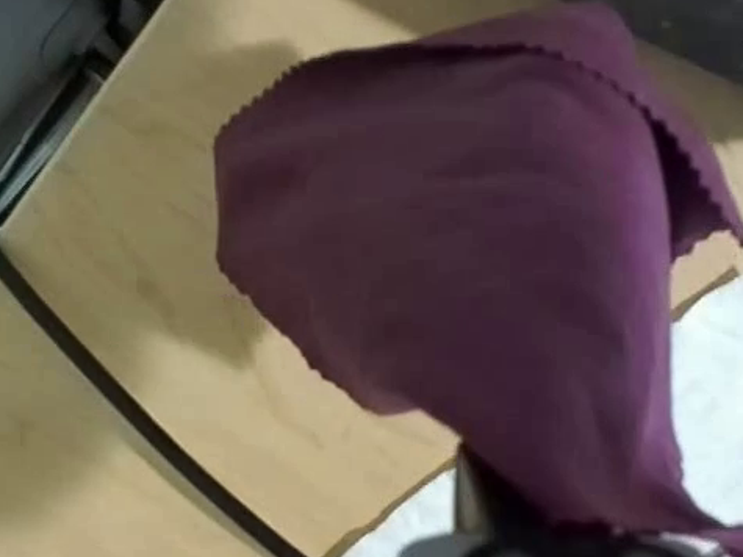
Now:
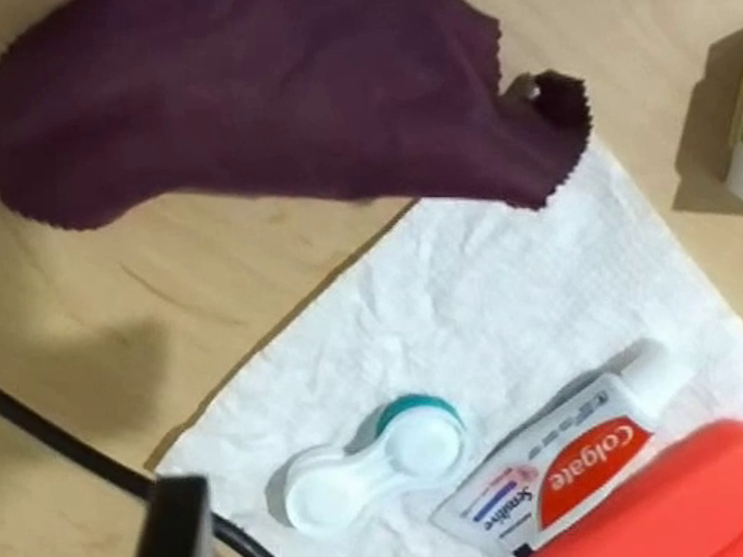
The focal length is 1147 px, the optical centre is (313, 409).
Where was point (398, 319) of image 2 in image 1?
hidden
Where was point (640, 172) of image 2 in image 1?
out of view
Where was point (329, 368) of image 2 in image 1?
hidden
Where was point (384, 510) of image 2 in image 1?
out of view
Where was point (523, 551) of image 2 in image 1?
out of view
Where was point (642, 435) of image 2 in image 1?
out of view
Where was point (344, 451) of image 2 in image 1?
out of view
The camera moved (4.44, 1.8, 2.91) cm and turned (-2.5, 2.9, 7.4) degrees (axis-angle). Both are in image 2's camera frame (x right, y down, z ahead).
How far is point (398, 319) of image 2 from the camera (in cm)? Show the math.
Match in image 1: hidden, so can't triangulate
Depth by eye ≈ 37.3 cm
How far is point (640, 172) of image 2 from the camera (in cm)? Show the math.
Match in image 1: out of view, so can't triangulate
Depth by eye ≈ 35.8 cm
